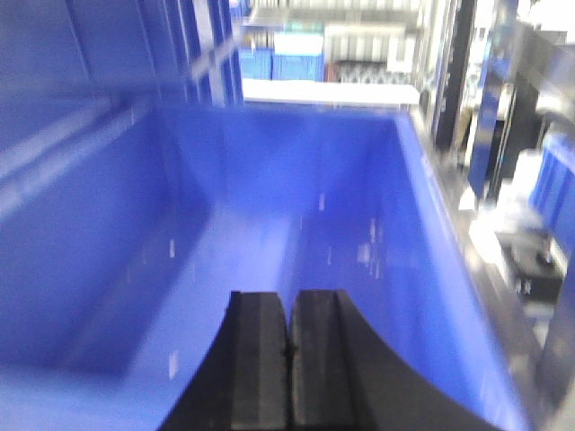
### Point x=175, y=131 is less than 100 cm from camera, true? True or false?
True

### Find the depth of point x=132, y=198. Give it in centimetres. No need to be exact.
56 cm

### is the camera less than 40 cm away from point x=347, y=255
True or false?
False

### distance from camera to point x=526, y=385? Give it in centimetres. No need to be exact.
39 cm

### Say the depth of point x=133, y=314. Give it in centimetres. No need to be exact.
48 cm

### Give me the depth of point x=180, y=283. Give it in centimetres. No need to be exact.
53 cm

### Estimate the distance between the camera and point x=304, y=275. Give it in centimetres. No need to be exact.
55 cm

